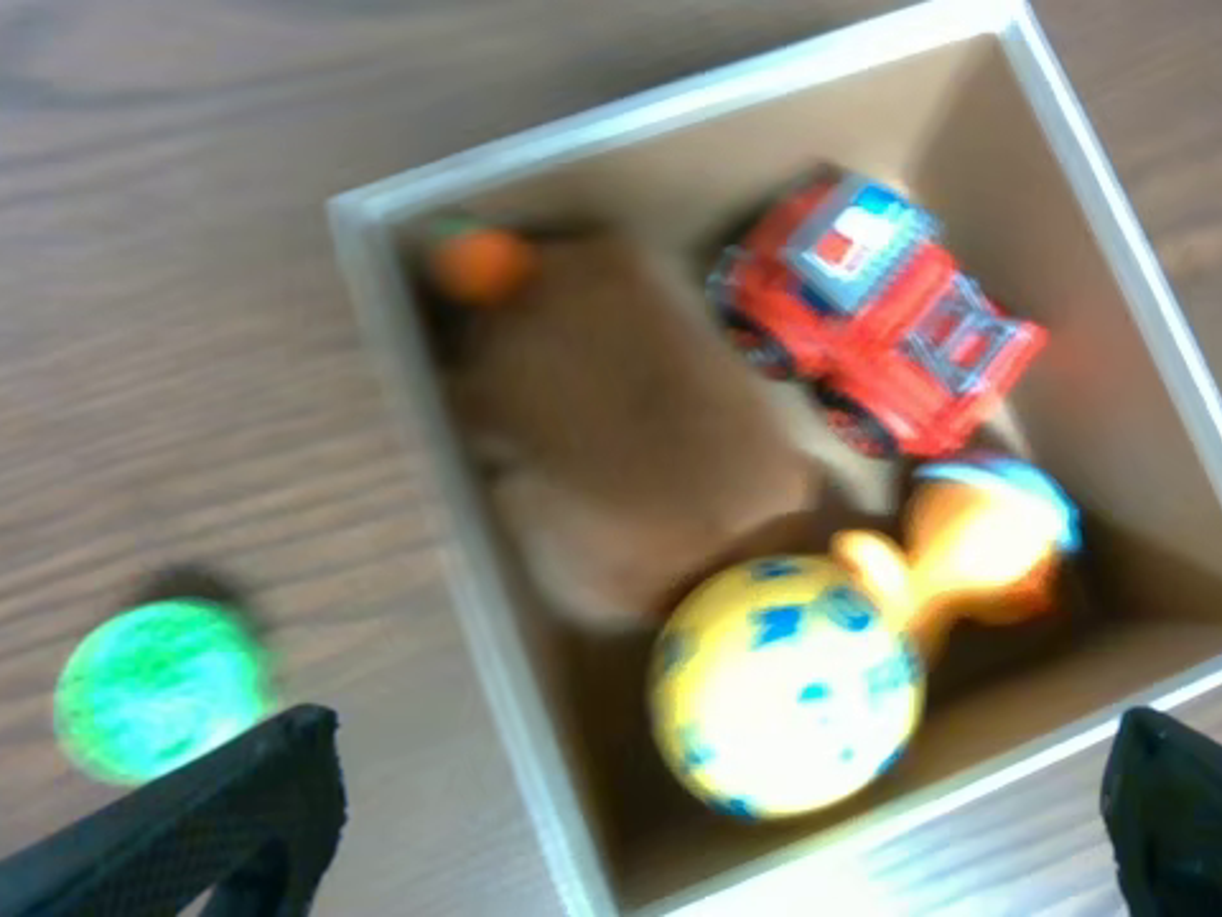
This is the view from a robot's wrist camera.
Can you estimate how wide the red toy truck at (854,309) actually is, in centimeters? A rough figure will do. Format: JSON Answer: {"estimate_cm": 6}
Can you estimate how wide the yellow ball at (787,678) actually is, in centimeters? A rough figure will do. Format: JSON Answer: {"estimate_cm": 6}
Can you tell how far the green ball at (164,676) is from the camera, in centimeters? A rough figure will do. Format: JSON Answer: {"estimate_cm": 25}
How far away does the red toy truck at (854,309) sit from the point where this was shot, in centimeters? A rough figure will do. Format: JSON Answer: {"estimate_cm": 24}
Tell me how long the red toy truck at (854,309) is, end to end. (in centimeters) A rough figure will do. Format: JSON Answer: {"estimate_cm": 9}
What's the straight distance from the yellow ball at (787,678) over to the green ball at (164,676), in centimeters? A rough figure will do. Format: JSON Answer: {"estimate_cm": 20}
